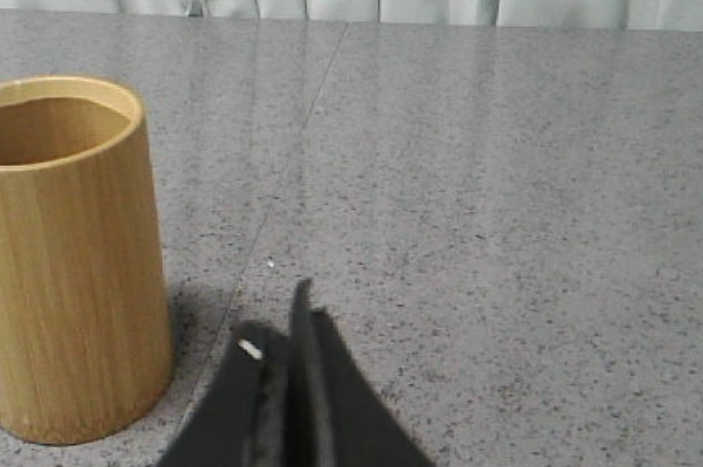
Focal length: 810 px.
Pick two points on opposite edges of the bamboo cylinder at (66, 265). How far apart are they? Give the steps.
Actual span ≈ 15.0 cm
Edges: (22, 80), (107, 433)
Apparent span = sqrt((107 - 22)^2 + (433 - 80)^2) = 363 px
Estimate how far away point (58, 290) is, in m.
0.298
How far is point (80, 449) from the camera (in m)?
0.331
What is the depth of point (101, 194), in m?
0.292
